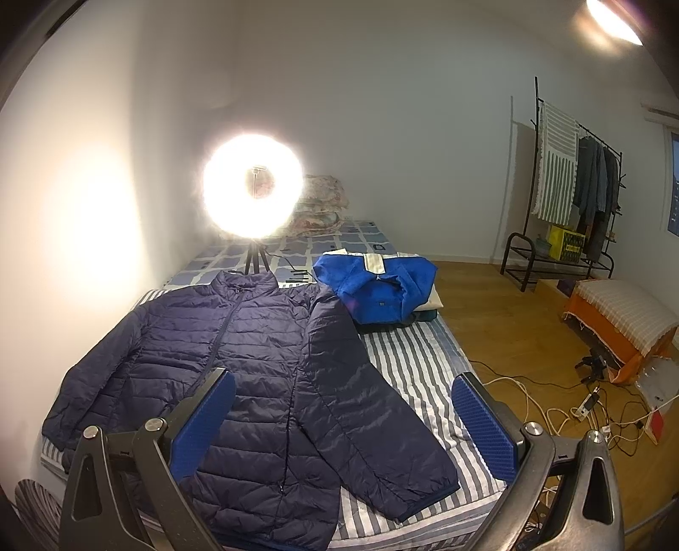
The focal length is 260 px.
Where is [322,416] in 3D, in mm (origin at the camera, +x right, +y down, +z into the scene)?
(-25, 197, 388)

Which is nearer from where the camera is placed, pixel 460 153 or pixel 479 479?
pixel 479 479

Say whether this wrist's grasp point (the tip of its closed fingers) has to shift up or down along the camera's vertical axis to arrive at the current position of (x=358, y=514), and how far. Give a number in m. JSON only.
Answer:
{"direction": "down", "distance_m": 0.260}

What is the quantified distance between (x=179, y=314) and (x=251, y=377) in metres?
0.336

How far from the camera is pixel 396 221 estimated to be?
193.5 centimetres

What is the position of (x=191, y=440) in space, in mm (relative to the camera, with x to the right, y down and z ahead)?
(-50, 51, 70)

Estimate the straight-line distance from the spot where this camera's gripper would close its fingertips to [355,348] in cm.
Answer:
39.6

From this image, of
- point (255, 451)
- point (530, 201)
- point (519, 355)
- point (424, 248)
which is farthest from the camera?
point (424, 248)

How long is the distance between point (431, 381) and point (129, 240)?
965 millimetres

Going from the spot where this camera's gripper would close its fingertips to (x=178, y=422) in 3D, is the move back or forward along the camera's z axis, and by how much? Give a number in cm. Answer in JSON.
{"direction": "back", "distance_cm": 6.0}

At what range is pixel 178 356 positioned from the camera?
1.606 ft

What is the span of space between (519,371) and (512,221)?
1.618 m

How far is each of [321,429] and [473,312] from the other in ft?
4.234

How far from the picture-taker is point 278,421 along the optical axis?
1.272ft

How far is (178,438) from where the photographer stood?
0.063 m

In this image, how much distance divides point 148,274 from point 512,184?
258.7cm

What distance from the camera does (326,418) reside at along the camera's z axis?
386mm

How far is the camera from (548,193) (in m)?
1.409

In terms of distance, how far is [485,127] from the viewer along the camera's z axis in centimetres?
155.7

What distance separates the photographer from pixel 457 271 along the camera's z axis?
1910mm

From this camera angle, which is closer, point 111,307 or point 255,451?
point 255,451

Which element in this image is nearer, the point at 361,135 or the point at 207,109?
the point at 207,109

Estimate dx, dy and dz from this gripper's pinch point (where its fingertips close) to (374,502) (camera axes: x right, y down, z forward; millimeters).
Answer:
(47, 239, 133)

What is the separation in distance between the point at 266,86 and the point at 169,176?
1.139m

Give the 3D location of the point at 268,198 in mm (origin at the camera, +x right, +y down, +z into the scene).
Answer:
(-215, -294, 758)

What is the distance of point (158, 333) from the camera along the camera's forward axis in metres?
0.551

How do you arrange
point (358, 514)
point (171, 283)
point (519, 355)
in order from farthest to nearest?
point (519, 355)
point (171, 283)
point (358, 514)
